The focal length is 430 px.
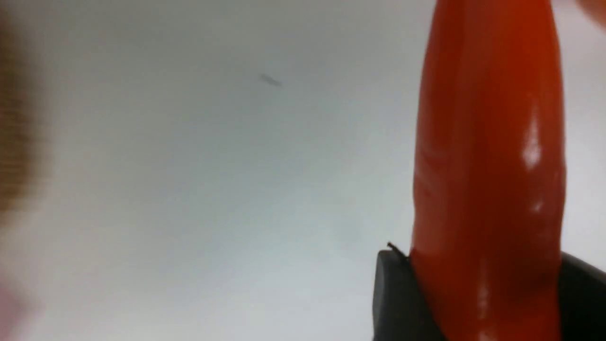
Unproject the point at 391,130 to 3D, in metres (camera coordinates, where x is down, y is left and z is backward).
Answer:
(-0.021, -0.039, -0.194)

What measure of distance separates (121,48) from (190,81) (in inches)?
1.09

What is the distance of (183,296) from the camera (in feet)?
0.713

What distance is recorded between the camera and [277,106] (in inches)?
7.20

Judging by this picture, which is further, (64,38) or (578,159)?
(578,159)

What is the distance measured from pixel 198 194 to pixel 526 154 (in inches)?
5.75

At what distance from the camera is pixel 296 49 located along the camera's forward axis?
0.174m

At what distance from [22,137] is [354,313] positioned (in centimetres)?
17.8

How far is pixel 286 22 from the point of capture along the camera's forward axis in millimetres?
168

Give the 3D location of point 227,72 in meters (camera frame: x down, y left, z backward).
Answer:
(-0.042, 0.032, -0.174)

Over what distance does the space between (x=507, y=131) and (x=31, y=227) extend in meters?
0.200

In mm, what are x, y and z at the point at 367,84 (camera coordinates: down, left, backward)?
(-39, -27, -183)

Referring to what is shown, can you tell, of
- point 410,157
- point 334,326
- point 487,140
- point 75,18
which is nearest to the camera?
point 487,140

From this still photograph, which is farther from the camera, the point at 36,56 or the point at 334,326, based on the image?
the point at 334,326

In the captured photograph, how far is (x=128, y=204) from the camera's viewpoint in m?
0.195

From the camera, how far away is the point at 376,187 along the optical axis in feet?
0.671

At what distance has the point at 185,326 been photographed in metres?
0.224

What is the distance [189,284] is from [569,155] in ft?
0.647

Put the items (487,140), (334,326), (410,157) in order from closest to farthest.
(487,140), (410,157), (334,326)

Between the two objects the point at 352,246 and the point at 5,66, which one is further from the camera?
the point at 352,246

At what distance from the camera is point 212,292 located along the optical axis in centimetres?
21.8

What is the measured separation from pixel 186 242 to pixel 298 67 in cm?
9.8

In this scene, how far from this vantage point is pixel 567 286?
0.325 feet
